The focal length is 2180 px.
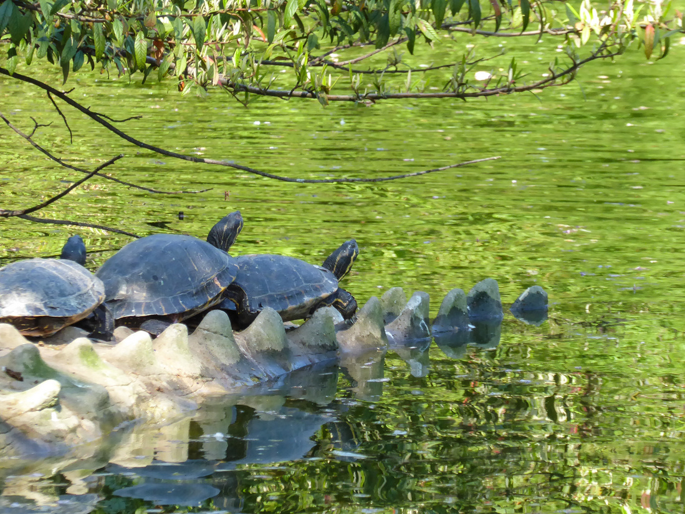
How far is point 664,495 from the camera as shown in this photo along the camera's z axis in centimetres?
952

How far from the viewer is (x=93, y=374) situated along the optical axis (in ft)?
38.6

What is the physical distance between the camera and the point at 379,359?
14518 millimetres

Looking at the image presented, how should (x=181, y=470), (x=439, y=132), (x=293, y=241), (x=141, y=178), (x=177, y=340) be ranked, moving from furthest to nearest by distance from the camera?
1. (x=439, y=132)
2. (x=141, y=178)
3. (x=293, y=241)
4. (x=177, y=340)
5. (x=181, y=470)

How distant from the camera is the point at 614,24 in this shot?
421 inches

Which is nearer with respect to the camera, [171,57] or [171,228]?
[171,57]

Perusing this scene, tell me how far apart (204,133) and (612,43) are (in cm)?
2018

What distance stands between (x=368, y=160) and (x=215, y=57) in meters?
15.7

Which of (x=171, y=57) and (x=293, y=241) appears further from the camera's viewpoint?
(x=293, y=241)

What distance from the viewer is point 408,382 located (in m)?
13.2

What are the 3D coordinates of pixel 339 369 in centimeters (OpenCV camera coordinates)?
(-2, 72, 1401)

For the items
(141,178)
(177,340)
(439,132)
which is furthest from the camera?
(439,132)

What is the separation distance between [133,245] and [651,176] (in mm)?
12672

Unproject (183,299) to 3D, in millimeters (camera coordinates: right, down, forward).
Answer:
(-1015, 273, 13887)

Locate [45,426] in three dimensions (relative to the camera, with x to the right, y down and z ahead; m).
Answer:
(-1.44, 0.82, 10.55)

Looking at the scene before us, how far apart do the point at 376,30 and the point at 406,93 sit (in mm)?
981

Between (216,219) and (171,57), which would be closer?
(171,57)

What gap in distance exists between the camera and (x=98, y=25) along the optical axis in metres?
10.6

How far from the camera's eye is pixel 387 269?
737 inches

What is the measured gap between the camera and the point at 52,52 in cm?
1152

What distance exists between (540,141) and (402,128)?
9.95 feet

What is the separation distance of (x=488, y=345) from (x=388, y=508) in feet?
19.6

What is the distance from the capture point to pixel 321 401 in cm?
1242
